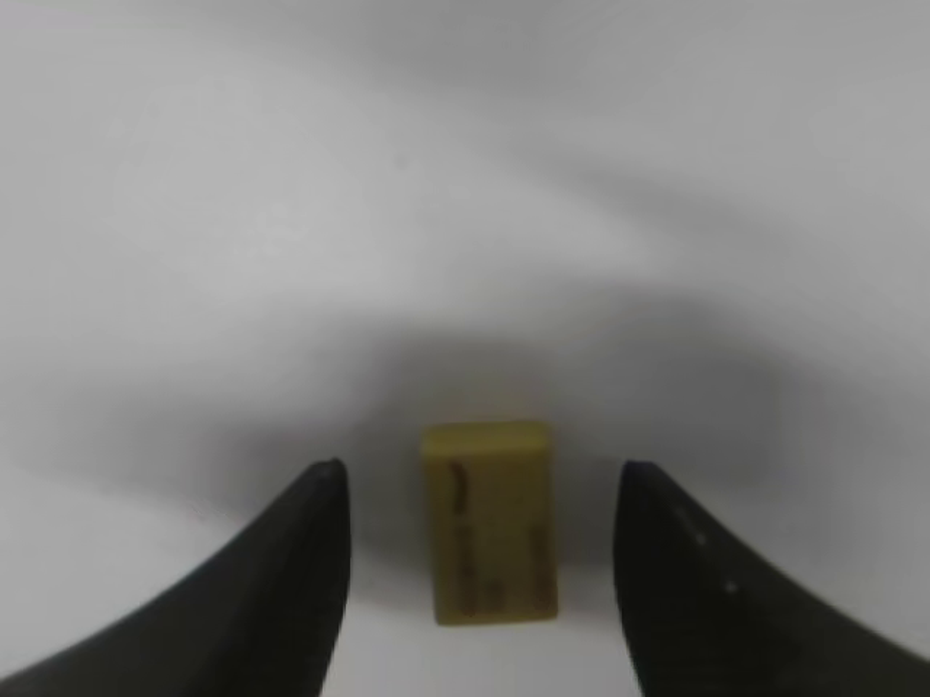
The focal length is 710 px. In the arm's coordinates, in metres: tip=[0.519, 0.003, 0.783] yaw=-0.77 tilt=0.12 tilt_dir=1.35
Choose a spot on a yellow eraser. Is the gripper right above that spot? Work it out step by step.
Yellow eraser: at (488, 523)
Going straight down, the gripper lands at: (478, 512)
Error right in the image ≈ 0.001 m
Error up in the image ≈ 0.000 m
Image right, in the arm's axes = (cos(yaw), sin(yaw)) = (cos(-0.77), sin(-0.77)) = (0.718, -0.696)
Image up, in the arm's axes = (-sin(yaw), cos(yaw)) = (0.696, 0.718)
Move = error right × image right + error up × image up = 0.001 × (0.718, -0.696) + 0.000 × (0.696, 0.718) = (0.001, -0.001) m
Target = tip + move = (0.519, 0.003) + (0.001, -0.001) = (0.520, 0.002) m
Length of the move = √(0.001² + (-0.001)²) = 0.001 m
Lined up (within 0.02 m)? 0.001 < 0.02, so yes
